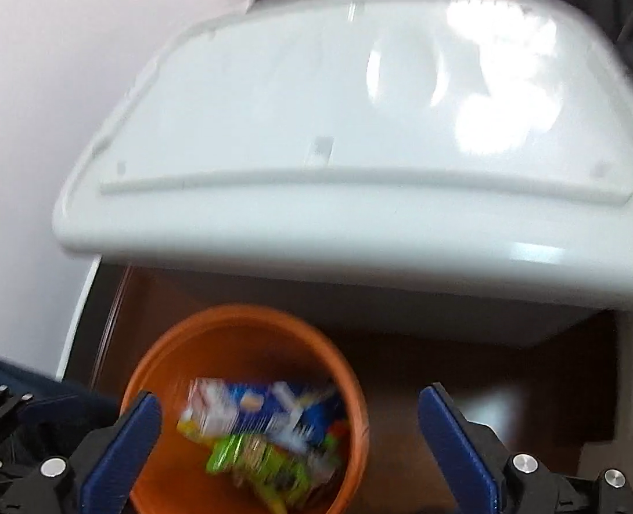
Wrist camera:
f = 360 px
Depth estimate for the point at (x=124, y=15), please. I need it in mm. 634 mm
How long would a straight line from the point at (x=362, y=445) to the point at (x=207, y=50) be in mm? 512 mm
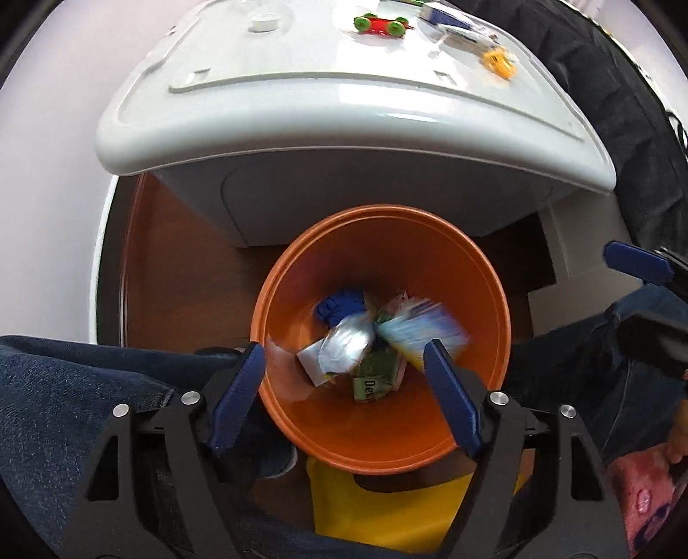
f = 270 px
Depth estimate for the point at (x=382, y=484), please. I need it in mm. 272 mm
How long would a straight line from the point at (x=361, y=296) to the point at (x=136, y=289) be in mm? 492 mm
